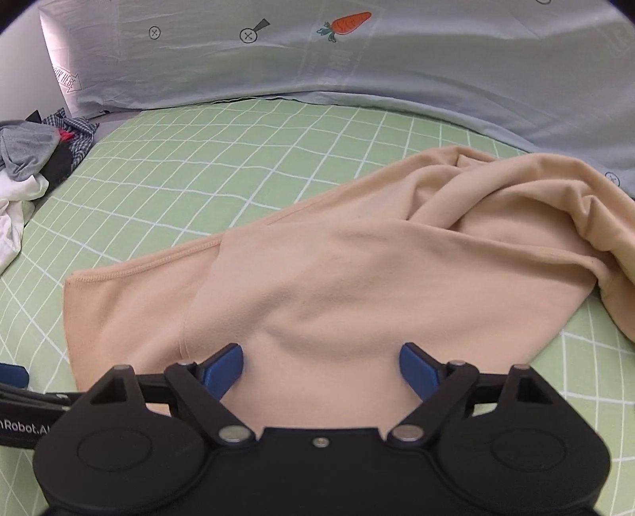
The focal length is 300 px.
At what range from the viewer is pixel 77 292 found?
146mm

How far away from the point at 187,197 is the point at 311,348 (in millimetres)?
201

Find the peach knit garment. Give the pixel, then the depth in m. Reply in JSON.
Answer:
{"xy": [357, 278], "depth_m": 0.151}

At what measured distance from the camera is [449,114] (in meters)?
0.334

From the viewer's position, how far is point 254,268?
159mm

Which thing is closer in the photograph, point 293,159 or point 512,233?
point 512,233

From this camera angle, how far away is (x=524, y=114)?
0.303 m

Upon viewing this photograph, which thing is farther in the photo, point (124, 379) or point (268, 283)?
point (268, 283)

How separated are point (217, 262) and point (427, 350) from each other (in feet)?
0.431

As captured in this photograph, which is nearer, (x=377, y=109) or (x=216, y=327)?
(x=216, y=327)

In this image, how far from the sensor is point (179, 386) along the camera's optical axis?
0.072m

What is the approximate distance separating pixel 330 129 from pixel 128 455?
13.98 inches

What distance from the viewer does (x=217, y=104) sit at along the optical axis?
40.4 cm

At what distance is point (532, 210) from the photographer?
17.2 cm

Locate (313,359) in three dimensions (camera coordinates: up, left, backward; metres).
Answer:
(-0.040, 0.005, -0.137)

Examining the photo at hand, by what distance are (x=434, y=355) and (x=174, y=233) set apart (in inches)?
8.46

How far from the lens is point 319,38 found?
30.8cm

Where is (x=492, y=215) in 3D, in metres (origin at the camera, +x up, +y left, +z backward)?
(0.044, -0.123, -0.188)
